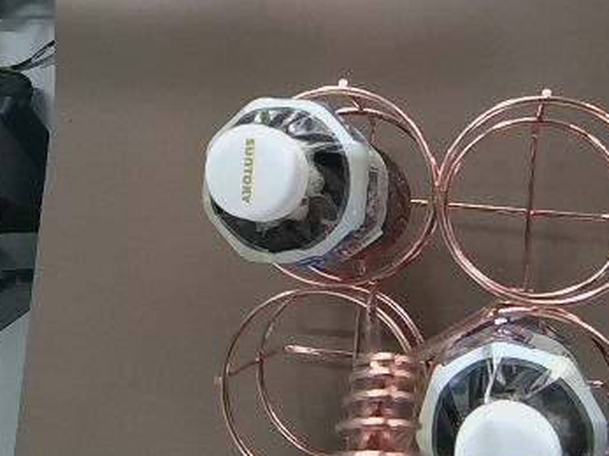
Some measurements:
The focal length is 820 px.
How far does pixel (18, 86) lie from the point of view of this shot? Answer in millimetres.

Around 583 mm

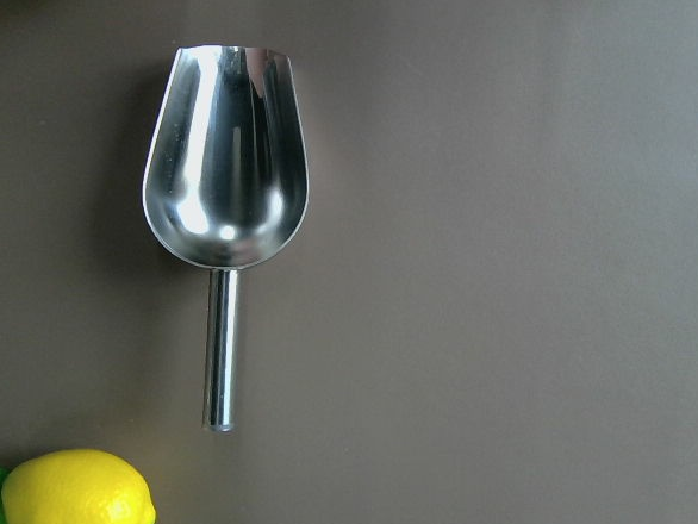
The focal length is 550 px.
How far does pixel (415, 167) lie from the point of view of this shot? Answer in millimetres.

Around 377 mm

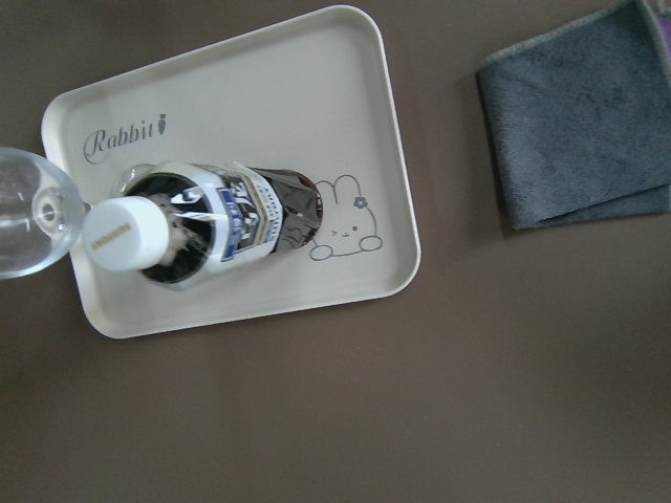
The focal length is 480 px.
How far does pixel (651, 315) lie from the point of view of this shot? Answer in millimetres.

Around 345 mm

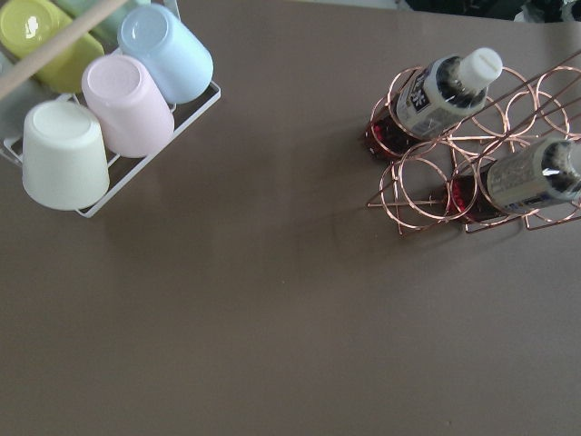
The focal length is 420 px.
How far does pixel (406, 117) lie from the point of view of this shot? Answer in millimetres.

Around 449 mm

